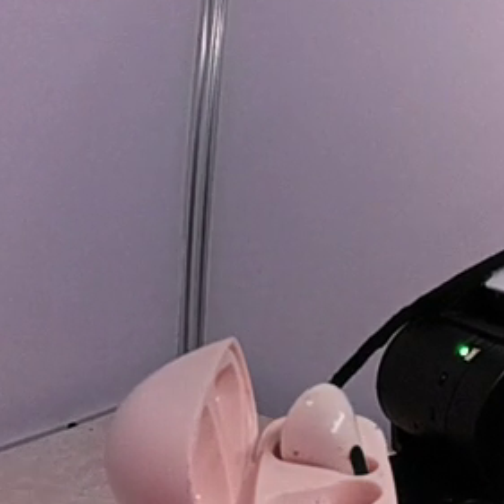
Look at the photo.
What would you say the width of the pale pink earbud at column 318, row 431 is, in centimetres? 1.1 centimetres.
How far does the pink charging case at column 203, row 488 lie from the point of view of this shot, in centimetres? 7.7 centimetres.
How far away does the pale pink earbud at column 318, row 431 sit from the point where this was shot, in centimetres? 9.1 centimetres.
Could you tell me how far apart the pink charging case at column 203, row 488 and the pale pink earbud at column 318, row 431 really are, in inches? 0.8 inches.
